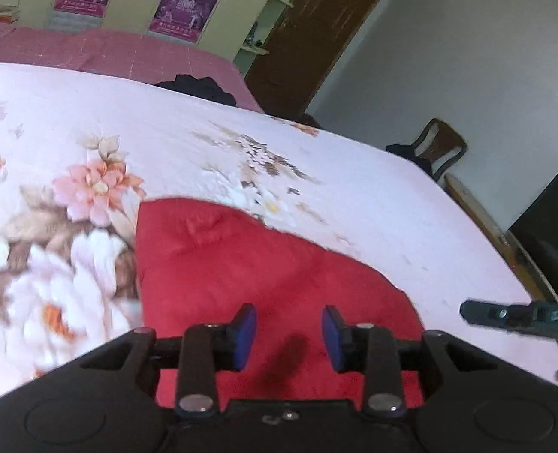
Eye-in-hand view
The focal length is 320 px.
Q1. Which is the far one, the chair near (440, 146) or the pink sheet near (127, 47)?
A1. chair

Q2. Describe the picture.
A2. A black gripper is over a red cloth on a white floral sheet, with a pink-covered surface, a brown door and a chair in the background.

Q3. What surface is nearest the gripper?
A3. It is a wide surface covered with a white floral sheet.

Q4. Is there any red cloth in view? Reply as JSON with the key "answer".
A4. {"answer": "yes"}

